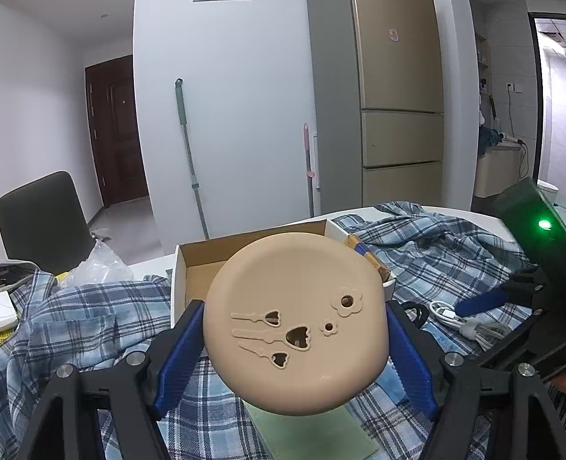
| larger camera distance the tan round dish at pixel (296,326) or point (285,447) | point (285,447) |
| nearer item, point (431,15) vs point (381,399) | point (381,399) |
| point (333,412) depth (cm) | 18 |
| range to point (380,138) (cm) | 106 |
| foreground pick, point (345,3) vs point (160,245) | point (345,3) |
